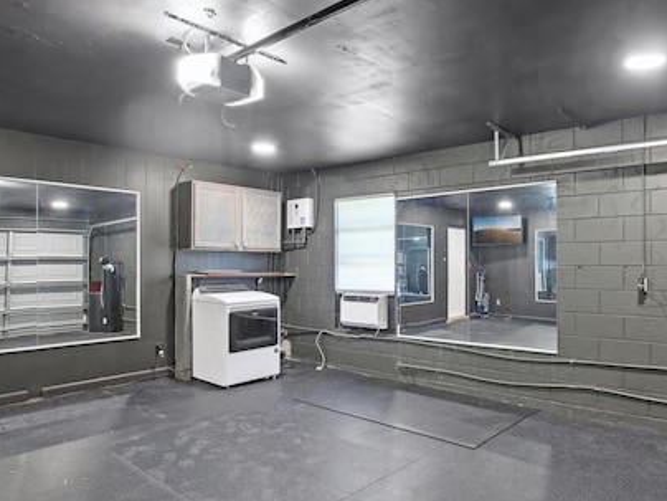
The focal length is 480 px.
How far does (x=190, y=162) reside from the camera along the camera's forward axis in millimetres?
6474

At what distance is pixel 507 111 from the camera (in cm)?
391

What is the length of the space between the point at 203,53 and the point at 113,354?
4.11m

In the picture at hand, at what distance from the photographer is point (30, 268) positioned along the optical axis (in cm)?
541

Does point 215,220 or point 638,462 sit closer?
point 638,462

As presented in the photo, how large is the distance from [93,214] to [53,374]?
1.75 m

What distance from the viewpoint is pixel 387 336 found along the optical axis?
5.82m

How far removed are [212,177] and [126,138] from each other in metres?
1.37

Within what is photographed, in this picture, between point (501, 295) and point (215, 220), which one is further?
point (215, 220)

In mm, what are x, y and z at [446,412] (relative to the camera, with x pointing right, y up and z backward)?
(1069, -1513, -4306)

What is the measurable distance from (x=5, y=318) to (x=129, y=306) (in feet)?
3.69

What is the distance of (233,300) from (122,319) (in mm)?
1325

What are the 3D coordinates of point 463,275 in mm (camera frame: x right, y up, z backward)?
(1604, -304, -5645)

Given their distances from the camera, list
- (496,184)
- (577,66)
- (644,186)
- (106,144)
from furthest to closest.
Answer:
1. (106,144)
2. (496,184)
3. (644,186)
4. (577,66)

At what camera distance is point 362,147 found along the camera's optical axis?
5.44 meters

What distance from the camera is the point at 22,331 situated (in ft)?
17.4

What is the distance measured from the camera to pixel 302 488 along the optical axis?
116 inches

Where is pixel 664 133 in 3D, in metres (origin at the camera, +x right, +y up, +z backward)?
(2.78, 0.99, -3.64)

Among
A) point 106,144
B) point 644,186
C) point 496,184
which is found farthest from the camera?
point 106,144

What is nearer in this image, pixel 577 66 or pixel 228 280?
pixel 577 66

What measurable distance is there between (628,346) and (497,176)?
209 cm

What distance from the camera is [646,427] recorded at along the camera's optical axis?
11.9ft

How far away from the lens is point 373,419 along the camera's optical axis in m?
4.21
